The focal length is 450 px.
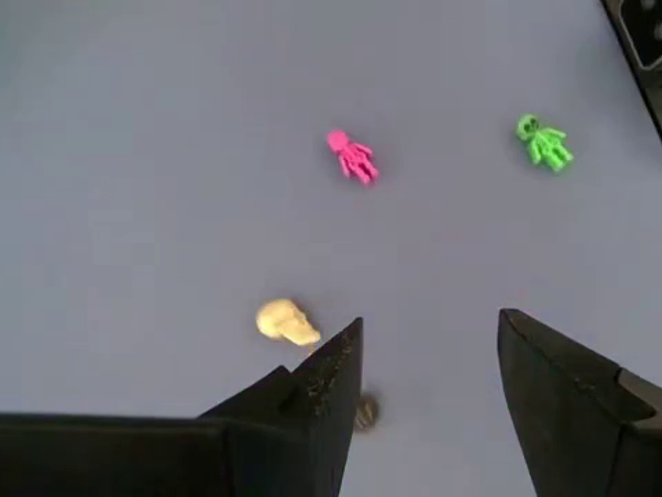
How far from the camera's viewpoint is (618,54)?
240 mm

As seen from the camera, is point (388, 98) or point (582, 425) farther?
point (388, 98)

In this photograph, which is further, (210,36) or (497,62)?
(210,36)

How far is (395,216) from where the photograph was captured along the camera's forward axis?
24.8 centimetres

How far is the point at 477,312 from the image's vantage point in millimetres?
234

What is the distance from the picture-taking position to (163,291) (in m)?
0.263

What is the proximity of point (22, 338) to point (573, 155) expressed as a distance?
32.9cm

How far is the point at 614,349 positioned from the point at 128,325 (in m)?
0.266

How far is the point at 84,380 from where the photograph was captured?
0.263 metres

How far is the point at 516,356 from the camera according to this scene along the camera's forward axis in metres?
0.086

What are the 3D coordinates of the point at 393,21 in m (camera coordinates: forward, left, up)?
(0.263, -0.038, 0.135)

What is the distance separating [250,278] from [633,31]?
24.8 cm

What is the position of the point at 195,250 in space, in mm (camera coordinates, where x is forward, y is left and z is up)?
(263, 76, -1)

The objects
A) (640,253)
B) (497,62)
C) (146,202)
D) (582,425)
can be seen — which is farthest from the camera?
(146,202)

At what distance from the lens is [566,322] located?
0.742ft

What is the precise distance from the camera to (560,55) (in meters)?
0.245

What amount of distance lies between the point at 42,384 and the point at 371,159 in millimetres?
225
